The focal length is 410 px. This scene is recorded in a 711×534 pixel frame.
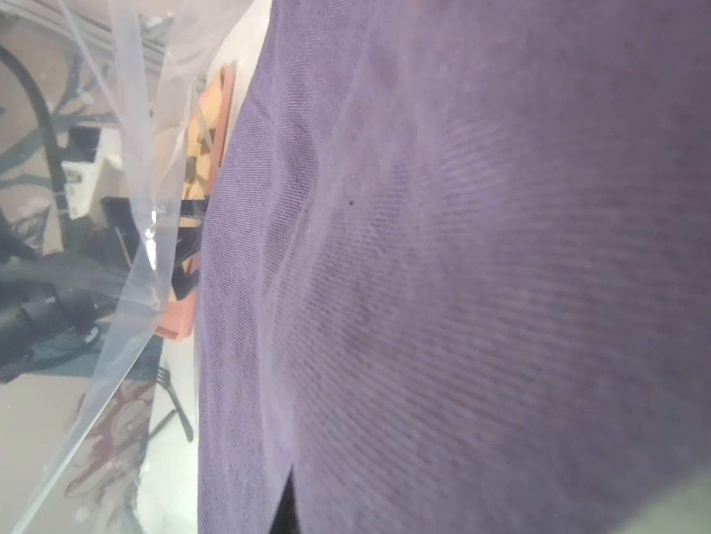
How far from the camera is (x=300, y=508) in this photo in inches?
3.00

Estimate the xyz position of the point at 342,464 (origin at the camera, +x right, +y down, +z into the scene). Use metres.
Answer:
(-0.003, 0.031, 0.073)

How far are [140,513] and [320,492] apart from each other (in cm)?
66.7

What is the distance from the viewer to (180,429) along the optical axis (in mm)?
504

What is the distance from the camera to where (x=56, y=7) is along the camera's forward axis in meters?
0.66

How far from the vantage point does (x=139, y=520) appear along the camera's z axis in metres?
0.59

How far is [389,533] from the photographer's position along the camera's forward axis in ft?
0.21

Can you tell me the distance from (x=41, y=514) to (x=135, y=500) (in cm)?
14.8

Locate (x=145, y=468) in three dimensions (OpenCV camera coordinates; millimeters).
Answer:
(-313, 275, 614)

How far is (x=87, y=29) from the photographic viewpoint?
695 mm

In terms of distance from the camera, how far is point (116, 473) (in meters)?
0.68

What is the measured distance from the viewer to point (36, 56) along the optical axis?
2.167 feet

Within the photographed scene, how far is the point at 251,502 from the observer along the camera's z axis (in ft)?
0.54

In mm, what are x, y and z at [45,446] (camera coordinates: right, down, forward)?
(-483, 257, 633)
